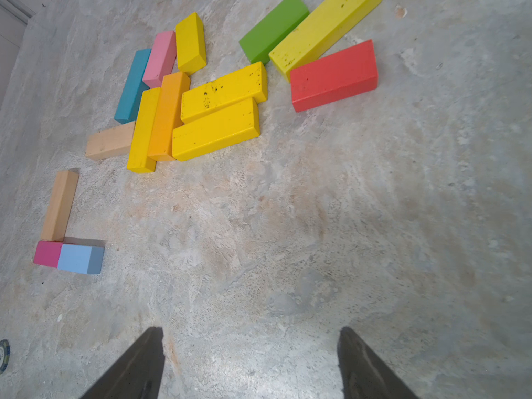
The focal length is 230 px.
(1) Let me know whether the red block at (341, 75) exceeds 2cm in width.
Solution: Yes
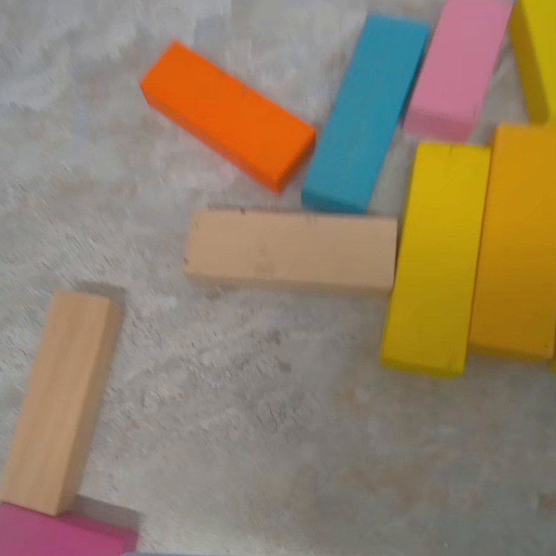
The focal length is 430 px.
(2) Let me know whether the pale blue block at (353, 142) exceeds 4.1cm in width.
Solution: No
